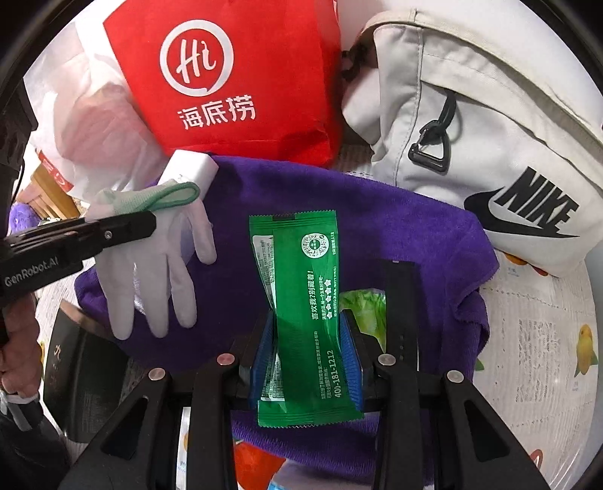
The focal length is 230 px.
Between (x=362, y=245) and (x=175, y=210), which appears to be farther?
(x=362, y=245)

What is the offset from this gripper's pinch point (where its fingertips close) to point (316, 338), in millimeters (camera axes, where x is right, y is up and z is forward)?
(4, -6, -13)

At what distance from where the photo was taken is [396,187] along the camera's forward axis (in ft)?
0.59

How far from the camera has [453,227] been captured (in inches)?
6.38

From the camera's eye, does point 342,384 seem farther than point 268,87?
No

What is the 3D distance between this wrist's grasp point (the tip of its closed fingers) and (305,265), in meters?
0.03

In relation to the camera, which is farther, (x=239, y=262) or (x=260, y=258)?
(x=239, y=262)

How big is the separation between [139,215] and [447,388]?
18.3 centimetres

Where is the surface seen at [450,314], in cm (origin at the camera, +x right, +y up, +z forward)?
(10.3, -4.2, 13.8)

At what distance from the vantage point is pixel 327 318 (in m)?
0.12

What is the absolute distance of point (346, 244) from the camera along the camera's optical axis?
192 mm

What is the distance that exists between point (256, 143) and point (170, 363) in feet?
0.72

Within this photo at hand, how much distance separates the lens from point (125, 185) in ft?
0.80

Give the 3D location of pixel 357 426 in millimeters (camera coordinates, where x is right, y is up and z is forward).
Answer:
(33, -109, 117)

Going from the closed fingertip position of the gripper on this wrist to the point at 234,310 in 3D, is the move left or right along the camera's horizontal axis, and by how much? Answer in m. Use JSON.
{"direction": "left", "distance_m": 0.058}

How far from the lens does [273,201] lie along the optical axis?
22.6 cm

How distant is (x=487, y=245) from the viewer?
0.472 ft

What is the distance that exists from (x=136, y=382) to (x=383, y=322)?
0.707ft

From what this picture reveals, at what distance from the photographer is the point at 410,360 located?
0.12 m

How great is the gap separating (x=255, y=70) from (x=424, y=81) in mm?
136

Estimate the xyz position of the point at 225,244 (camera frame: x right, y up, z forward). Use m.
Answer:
(-0.076, 0.011, 0.208)

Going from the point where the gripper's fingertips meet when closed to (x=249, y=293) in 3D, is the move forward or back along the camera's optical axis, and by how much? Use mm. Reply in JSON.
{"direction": "forward", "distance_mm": 50}

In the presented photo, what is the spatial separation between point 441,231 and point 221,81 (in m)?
0.23

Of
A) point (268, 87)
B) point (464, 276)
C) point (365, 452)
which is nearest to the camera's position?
point (365, 452)

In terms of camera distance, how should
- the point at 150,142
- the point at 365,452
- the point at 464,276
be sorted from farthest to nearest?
the point at 150,142 > the point at 464,276 > the point at 365,452

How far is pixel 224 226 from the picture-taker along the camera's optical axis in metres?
0.22

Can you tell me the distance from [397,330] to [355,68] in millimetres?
239
